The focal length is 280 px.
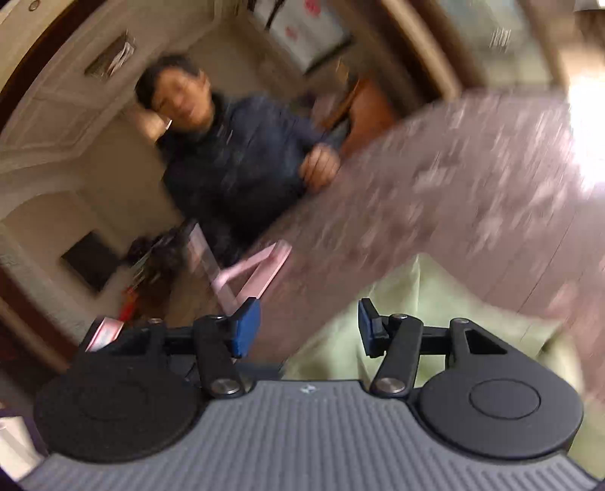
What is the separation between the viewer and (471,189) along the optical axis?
0.951ft

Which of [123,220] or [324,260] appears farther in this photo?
[123,220]

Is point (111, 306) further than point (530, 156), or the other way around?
point (111, 306)

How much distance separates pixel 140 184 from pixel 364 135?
4208 mm

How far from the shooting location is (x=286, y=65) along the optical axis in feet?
14.405

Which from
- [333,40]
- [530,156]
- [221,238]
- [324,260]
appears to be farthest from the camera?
[333,40]

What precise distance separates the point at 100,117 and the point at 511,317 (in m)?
5.524

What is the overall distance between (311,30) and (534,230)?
169.32 inches

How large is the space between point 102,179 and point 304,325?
556.0 centimetres

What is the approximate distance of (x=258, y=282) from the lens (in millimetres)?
450

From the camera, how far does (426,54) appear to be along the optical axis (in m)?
1.916

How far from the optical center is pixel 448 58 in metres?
1.956

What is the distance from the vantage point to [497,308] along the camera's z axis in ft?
0.583

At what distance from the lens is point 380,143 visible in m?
0.583

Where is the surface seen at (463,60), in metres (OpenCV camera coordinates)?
(1.390, -1.580, 1.855)

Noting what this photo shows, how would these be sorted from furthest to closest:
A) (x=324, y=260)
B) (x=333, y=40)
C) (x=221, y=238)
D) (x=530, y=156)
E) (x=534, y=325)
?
(x=333, y=40) → (x=221, y=238) → (x=324, y=260) → (x=530, y=156) → (x=534, y=325)

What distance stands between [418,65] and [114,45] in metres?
3.866

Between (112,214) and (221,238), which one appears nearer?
(221,238)

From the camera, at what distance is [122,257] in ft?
14.125

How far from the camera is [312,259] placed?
41.5 cm

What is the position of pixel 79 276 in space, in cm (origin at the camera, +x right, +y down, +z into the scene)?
(-355.9, 59.8, 331.2)

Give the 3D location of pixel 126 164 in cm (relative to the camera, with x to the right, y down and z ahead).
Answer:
(-338.4, -136.9, 435.9)

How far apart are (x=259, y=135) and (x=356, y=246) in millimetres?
504
